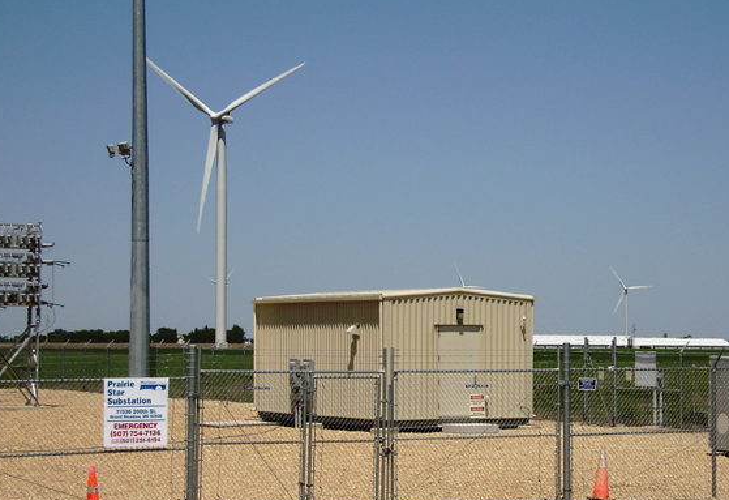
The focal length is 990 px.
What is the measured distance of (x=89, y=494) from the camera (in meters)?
10.7

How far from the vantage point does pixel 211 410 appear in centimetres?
2654

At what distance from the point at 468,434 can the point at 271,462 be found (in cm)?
475

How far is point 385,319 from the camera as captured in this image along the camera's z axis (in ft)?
67.0

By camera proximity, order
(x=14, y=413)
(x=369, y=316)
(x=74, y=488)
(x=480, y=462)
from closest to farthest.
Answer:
(x=74, y=488) → (x=480, y=462) → (x=369, y=316) → (x=14, y=413)

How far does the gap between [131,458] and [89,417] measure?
901 centimetres

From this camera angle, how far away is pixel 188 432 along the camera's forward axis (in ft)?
36.3

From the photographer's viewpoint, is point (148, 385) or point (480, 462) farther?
point (480, 462)

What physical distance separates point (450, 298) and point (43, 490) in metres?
10.2

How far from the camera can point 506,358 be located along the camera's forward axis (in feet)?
72.4

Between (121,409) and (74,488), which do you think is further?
(74,488)

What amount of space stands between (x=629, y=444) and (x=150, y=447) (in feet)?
36.8

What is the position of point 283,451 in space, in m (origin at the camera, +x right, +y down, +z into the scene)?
(-1.44, 3.58, 17.60)

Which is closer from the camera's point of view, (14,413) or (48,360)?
(14,413)

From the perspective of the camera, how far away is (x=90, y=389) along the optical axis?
3926 cm

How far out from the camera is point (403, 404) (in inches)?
799

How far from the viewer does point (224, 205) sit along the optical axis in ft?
125

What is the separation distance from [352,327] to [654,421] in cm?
778

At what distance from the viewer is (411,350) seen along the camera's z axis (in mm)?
20792

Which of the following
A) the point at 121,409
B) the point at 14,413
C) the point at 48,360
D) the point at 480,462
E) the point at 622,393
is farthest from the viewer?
the point at 48,360

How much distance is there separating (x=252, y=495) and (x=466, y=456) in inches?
194

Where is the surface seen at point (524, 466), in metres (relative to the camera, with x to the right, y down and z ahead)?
(2.62, 3.54, 15.98)

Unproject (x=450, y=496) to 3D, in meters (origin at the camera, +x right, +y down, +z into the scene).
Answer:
(1.16, 3.32, 13.19)
